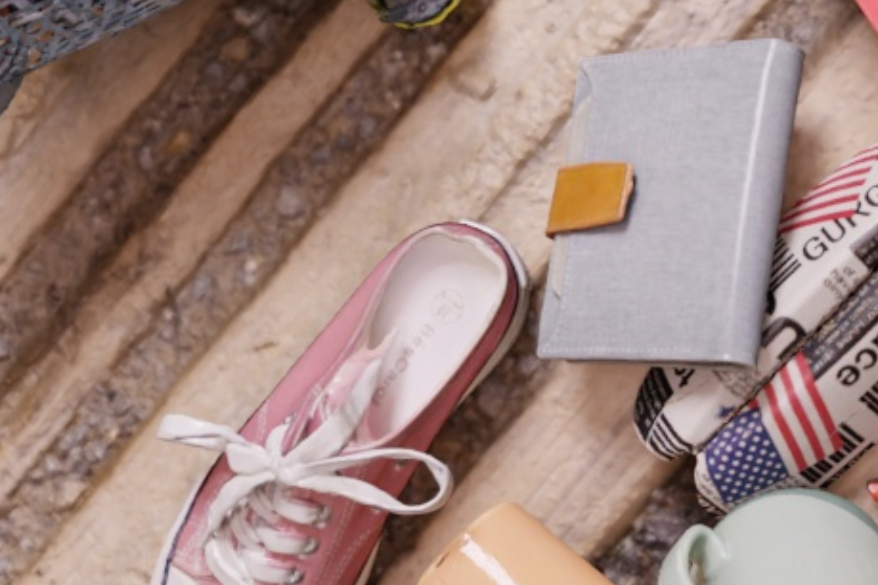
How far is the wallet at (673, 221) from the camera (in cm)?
69.1
